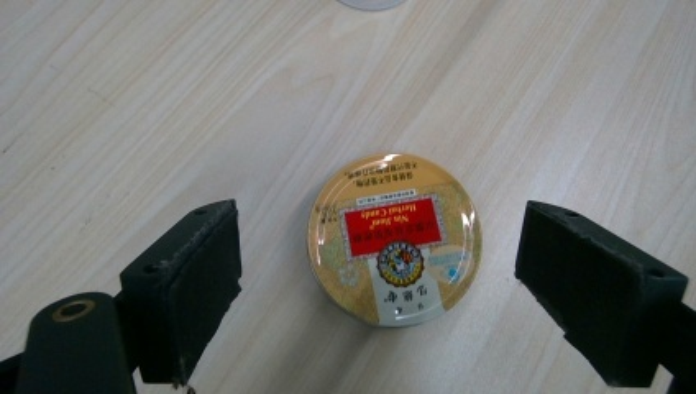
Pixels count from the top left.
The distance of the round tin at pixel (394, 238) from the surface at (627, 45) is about 178 millimeters.
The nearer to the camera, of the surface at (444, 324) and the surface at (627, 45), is the surface at (444, 324).
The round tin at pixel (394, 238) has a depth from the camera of 142 millimeters.
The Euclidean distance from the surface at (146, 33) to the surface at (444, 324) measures 214 millimeters.
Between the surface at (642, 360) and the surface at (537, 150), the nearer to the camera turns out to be the surface at (642, 360).
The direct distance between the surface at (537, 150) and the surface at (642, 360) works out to 131 millimeters.
